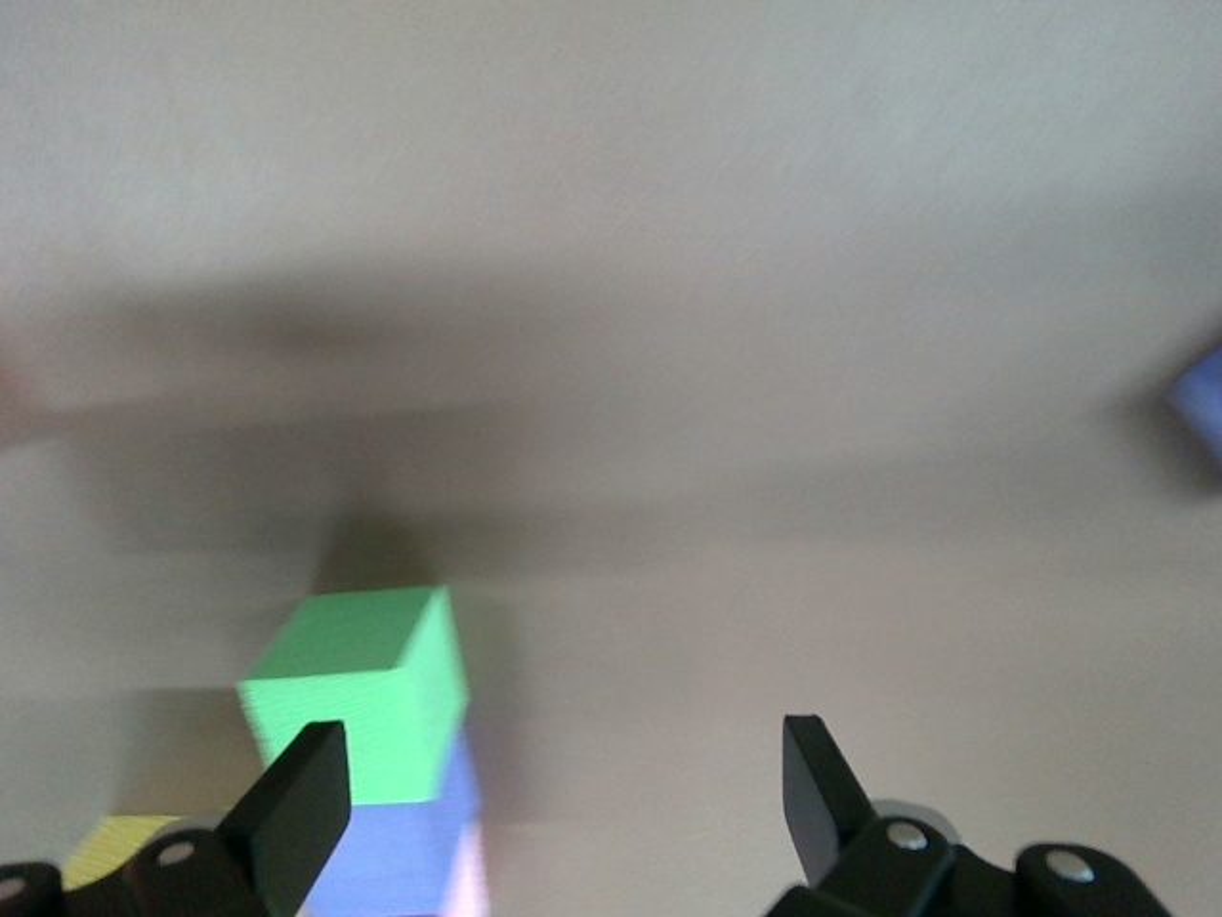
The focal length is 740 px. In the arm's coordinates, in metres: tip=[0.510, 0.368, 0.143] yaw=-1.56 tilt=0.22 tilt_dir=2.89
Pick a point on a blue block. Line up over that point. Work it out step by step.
Blue block: at (388, 868)
Spot straight below the gripper: (605, 496)
Offset right in the image ≈ -0.085 m
Offset up in the image ≈ -0.137 m
Image right, in the arm's axes = (cos(yaw), sin(yaw)) = (cos(-1.56), sin(-1.56)) = (0.011, -1.000)
Image up, in the arm's axes = (-sin(yaw), cos(yaw)) = (1.000, 0.011)
Move = offset right * image right + offset up * image up = -0.085 * (0.011, -1.000) + (-0.137) * (1.000, 0.011) = (-0.138, 0.083) m
Goal = tip + move = (0.510, 0.368) + (-0.138, 0.083) = (0.372, 0.451) m
Length of the move = sqrt((-0.138)^2 + 0.083^2) = 0.161 m
Lined up before the move (within 0.02 m)? 0.161 >= 0.02, so no
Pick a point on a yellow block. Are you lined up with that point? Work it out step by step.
Yellow block: at (121, 835)
Spot straight below the gripper: (605, 496)
Offset right in the image ≈ -0.239 m
Offset up in the image ≈ -0.176 m
Image right, in the arm's axes = (cos(yaw), sin(yaw)) = (cos(-1.56), sin(-1.56)) = (0.011, -1.000)
Image up, in the arm's axes = (-sin(yaw), cos(yaw)) = (1.000, 0.011)
Move = offset right * image right + offset up * image up = -0.239 * (0.011, -1.000) + (-0.176) * (1.000, 0.011) = (-0.179, 0.237) m
Goal = tip + move = (0.510, 0.368) + (-0.179, 0.237) = (0.331, 0.605) m
Length of the move = sqrt((-0.179)^2 + 0.237^2) = 0.297 m
Lined up (within 0.02 m)? 0.297 >= 0.02, so no
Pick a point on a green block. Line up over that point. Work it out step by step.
Green block: at (371, 660)
Spot straight below the gripper: (605, 496)
Offset right in the image ≈ -0.077 m
Offset up in the image ≈ -0.036 m
Image right, in the arm's axes = (cos(yaw), sin(yaw)) = (cos(-1.56), sin(-1.56)) = (0.011, -1.000)
Image up, in the arm's axes = (-sin(yaw), cos(yaw)) = (1.000, 0.011)
Move = offset right * image right + offset up * image up = -0.077 * (0.011, -1.000) + (-0.036) * (1.000, 0.011) = (-0.037, 0.077) m
Goal = tip + move = (0.510, 0.368) + (-0.037, 0.077) = (0.473, 0.445) m
Length of the move = sqrt((-0.037)^2 + 0.077^2) = 0.085 m
Lined up before the move (within 0.02 m)? 0.085 >= 0.02, so no
